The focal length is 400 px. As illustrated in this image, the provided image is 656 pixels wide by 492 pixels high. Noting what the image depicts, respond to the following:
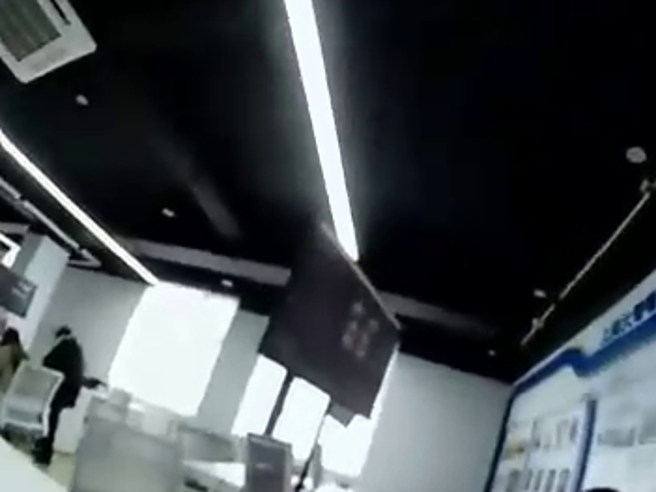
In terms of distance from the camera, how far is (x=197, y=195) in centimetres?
337.8

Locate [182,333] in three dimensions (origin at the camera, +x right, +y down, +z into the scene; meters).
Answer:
(-2.007, 1.112, 5.078)

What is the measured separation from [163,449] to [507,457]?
3.491 metres

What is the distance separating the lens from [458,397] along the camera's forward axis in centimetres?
431.2

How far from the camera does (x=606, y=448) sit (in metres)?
1.627

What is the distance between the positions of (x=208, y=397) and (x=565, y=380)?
406.2cm

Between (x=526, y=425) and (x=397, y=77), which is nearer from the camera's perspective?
(x=397, y=77)

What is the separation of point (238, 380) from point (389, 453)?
81.88 inches

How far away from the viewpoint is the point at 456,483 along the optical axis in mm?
3674

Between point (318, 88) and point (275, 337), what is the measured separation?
1.332m

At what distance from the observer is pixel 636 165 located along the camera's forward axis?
166.7 cm

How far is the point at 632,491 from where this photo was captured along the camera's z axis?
1177 mm

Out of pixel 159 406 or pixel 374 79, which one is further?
pixel 159 406

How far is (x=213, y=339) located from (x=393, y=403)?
2.477 meters

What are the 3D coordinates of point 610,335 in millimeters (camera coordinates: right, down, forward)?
(1964, 494, 2209)

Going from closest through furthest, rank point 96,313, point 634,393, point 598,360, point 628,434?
point 628,434 < point 634,393 < point 598,360 < point 96,313

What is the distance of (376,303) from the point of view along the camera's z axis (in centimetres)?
119.1

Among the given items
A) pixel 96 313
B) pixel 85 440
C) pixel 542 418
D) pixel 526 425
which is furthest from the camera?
pixel 96 313

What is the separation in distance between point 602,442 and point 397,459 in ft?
9.083

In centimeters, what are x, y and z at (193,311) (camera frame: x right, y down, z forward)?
(-187.9, 83.7, 525.9)

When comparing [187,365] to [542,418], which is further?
[187,365]

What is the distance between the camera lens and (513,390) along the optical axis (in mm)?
4247

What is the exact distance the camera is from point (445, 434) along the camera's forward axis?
405.5cm
